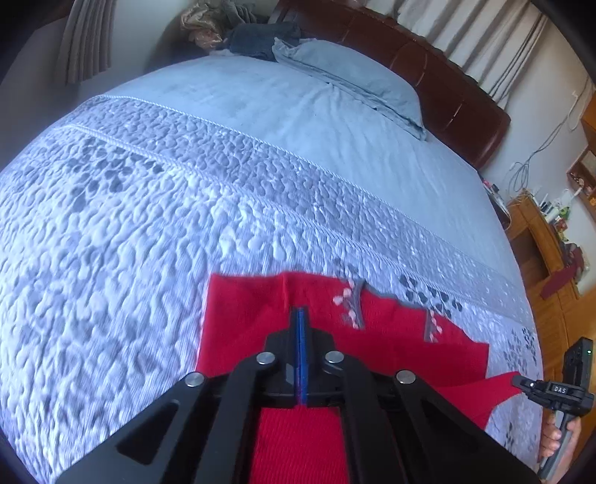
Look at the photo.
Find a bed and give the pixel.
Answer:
(186, 194)
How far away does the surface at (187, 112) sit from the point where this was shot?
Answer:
36.7 cm
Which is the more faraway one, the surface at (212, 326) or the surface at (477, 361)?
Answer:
the surface at (477, 361)
